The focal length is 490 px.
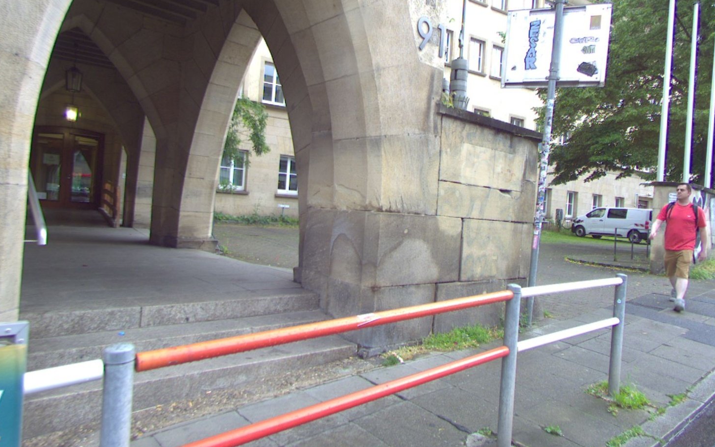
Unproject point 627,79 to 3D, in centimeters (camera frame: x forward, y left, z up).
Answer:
(1728, -952, 491)

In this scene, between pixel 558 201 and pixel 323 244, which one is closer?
pixel 323 244

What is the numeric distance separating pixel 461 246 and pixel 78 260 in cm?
416

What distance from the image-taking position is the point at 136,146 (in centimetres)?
1160

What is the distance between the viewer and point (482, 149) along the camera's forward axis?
4995mm

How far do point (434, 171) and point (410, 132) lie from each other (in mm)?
485

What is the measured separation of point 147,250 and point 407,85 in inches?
175

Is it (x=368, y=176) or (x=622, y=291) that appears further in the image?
(x=622, y=291)

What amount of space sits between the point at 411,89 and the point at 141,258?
151 inches

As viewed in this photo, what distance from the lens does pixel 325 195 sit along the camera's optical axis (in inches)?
185

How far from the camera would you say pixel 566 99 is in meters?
17.2

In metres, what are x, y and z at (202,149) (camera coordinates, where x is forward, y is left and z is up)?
(7.54, 2.45, 1.12)

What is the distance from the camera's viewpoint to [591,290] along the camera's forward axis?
312 inches

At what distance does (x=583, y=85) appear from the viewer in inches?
671

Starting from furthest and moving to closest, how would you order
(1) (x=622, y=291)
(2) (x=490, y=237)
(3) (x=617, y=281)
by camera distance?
(3) (x=617, y=281) > (1) (x=622, y=291) > (2) (x=490, y=237)

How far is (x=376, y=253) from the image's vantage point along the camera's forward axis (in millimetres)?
4141

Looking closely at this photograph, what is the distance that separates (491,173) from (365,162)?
1644 mm

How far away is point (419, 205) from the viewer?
4433mm

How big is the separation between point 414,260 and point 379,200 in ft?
2.23

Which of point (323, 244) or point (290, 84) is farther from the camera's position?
point (290, 84)

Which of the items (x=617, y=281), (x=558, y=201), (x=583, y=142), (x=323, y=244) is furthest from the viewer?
(x=558, y=201)

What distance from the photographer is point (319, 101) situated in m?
4.77

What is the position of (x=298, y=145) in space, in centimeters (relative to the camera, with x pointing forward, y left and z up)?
(528, 65, 82)
